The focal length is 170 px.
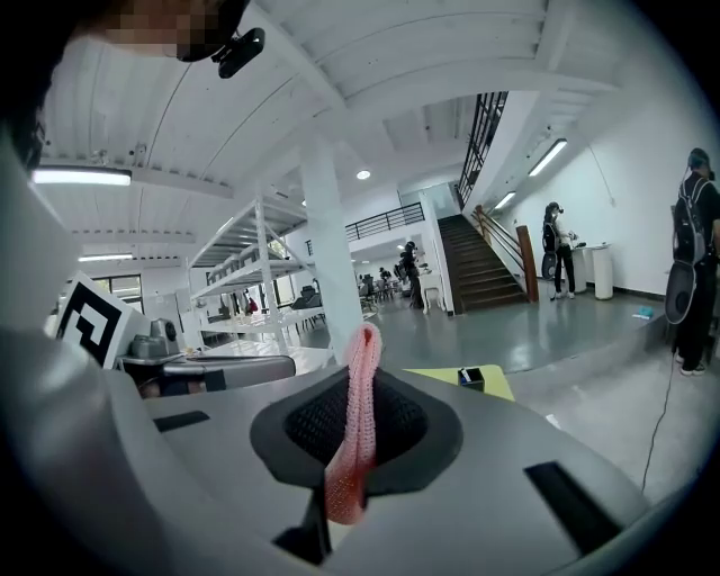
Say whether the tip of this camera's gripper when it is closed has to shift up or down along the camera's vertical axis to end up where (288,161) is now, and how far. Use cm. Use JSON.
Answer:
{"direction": "up", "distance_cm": 140.6}

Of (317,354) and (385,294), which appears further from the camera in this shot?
(385,294)

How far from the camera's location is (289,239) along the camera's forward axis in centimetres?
684.0

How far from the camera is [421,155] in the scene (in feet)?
17.614

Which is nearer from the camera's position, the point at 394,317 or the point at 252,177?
the point at 252,177

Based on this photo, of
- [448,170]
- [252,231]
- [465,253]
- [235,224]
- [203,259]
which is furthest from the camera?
[448,170]

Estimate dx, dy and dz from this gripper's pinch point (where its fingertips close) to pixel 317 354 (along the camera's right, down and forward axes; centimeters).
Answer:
(-38.6, 58.9, 134.7)

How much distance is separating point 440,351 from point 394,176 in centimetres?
646.5

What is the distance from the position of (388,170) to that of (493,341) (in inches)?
263.48

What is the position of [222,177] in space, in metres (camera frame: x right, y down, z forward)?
(-1.841, -1.415, 1.667)

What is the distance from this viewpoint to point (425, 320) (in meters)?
2.816

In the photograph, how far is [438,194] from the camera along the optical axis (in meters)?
6.289

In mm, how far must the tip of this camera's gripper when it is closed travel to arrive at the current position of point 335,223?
1387

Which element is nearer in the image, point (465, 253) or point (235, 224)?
point (235, 224)

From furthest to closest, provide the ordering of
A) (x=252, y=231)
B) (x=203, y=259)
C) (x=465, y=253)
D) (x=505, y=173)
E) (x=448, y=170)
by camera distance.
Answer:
(x=448, y=170) → (x=465, y=253) → (x=505, y=173) → (x=203, y=259) → (x=252, y=231)

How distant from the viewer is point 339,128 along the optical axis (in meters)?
1.304

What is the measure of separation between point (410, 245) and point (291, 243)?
517.6 centimetres

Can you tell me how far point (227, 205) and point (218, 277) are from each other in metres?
1.333

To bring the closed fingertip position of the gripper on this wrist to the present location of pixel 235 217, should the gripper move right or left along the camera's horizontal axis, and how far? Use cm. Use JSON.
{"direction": "left", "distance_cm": 96.2}

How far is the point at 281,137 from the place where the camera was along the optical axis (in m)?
1.427

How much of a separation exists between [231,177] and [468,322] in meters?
3.867

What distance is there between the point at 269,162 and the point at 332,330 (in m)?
1.948

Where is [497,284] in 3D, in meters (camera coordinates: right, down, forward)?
(2.571, 0.002, 2.724)

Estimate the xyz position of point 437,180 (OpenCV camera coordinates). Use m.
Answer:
(3.109, -4.254, 6.068)

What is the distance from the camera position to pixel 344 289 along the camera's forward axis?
1.362 m

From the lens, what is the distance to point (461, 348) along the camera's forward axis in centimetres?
160.7

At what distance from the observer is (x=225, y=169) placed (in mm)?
1567
